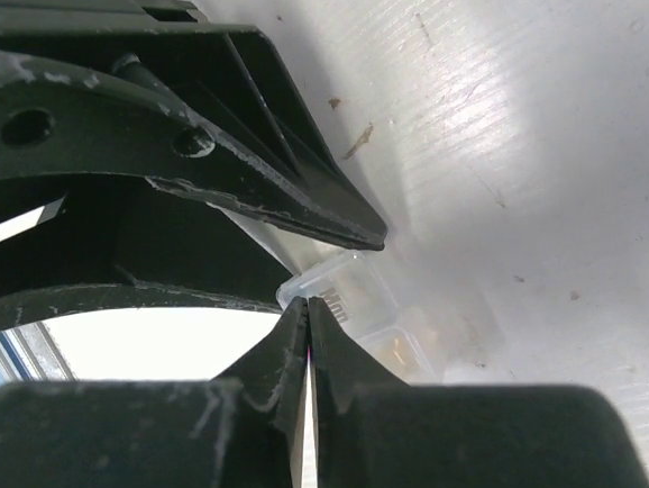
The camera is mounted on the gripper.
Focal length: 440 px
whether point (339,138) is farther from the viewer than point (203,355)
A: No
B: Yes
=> A
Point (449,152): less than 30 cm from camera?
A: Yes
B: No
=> A
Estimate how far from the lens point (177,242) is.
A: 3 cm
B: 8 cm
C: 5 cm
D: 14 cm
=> D
